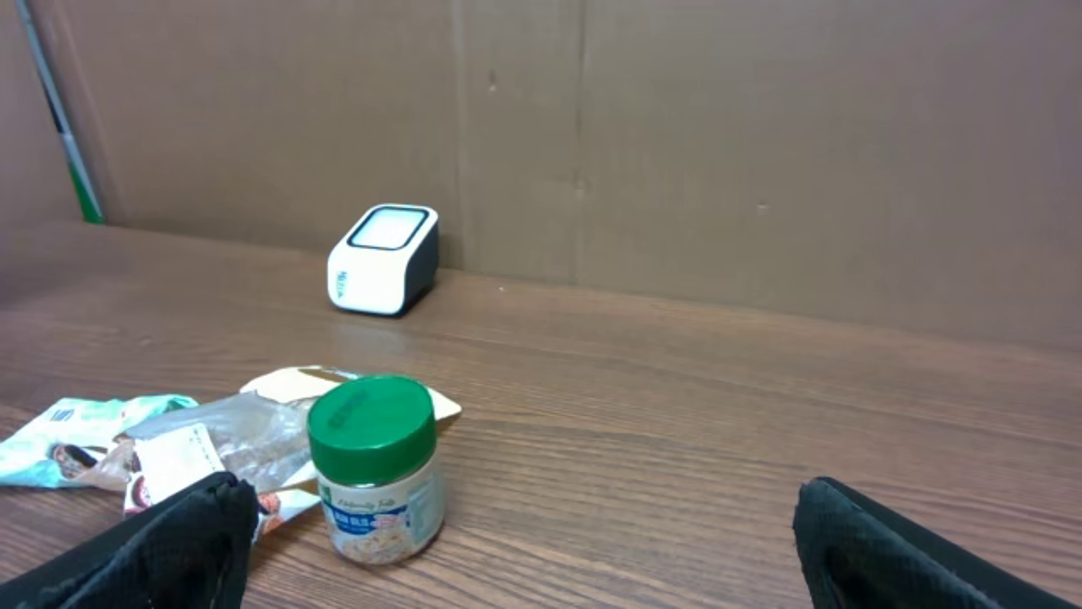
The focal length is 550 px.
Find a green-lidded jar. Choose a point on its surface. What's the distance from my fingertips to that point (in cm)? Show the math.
Where the fingertips would meet: pixel (534, 504), depth ~ 9.5 cm
Green-lidded jar: pixel (374, 416), depth ~ 28.7 cm
Forward = object depth - fingertip depth = 28.7 - 9.5 = 19.2 cm
Right of the fingertips ~ -8.5 cm
Down from the fingertips ~ 2.5 cm
Total distance = sqrt(forward**2 + right**2 + down**2) = sqrt(19.2**2 + (-8.5)**2 + 2.5**2) = 21.1 cm
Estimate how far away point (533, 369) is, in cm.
48.7
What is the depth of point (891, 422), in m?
0.420
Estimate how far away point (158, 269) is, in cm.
70.0
